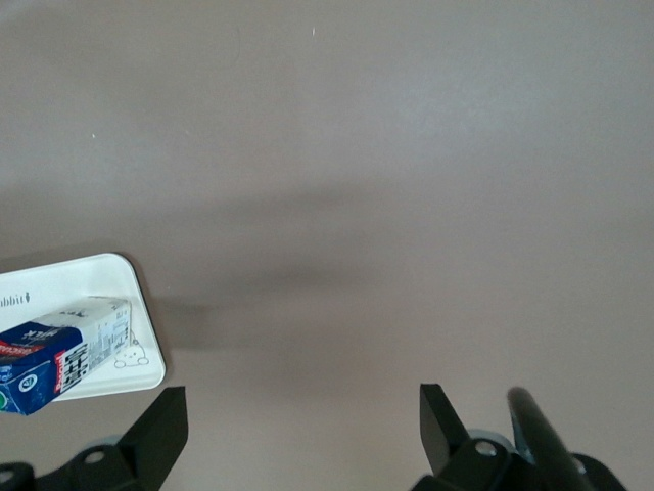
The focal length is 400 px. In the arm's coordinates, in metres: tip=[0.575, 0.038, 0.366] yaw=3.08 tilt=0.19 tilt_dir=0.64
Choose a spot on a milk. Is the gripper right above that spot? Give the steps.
Milk: at (61, 349)
Spot straight below the gripper: (359, 226)
Error right in the picture ≈ -0.327 m
Error up in the picture ≈ -0.117 m
Picture right, in the arm's axes = (cos(yaw), sin(yaw)) = (cos(3.08), sin(3.08)) = (-0.998, 0.062)
Picture up, in the arm's axes = (-sin(yaw), cos(yaw)) = (-0.062, -0.998)
Move = error right × picture right + error up × picture up = -0.327 × (-0.998, 0.062) + (-0.117) × (-0.062, -0.998) = (0.334, 0.096) m
Goal = tip + move = (0.575, 0.038) + (0.334, 0.096) = (0.909, 0.134) m
Length of the move = √(0.334² + 0.096²) = 0.348 m
Lined up (within 0.02 m)? 0.348 ≥ 0.02, so no
